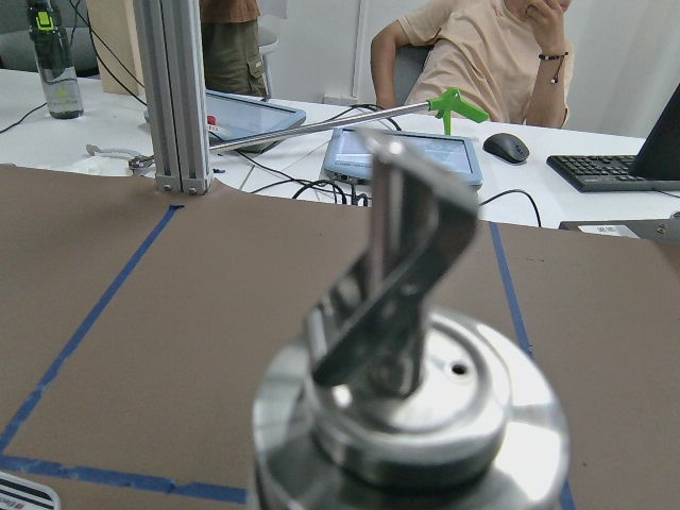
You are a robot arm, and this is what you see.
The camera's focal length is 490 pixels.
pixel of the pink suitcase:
Not found.
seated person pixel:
column 478, row 48
